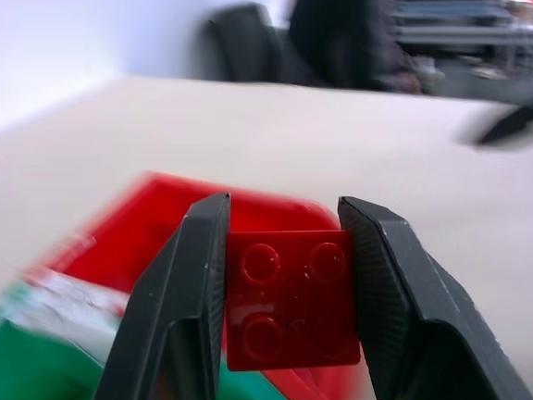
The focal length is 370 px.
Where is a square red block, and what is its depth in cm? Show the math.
Position in the image: (292, 299)
Edge pixels: (292, 369), (293, 232)
Span in pixels = √((293 − 292)² + (369 − 232)²) = 137 px
Physical span ≈ 3.2 cm
Depth = focal length × physical span ÷ span in pixels = 370 × 3.2 ÷ 137 = 8.6 cm
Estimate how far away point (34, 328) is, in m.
0.185
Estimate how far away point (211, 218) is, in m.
0.080
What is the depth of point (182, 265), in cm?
6.7
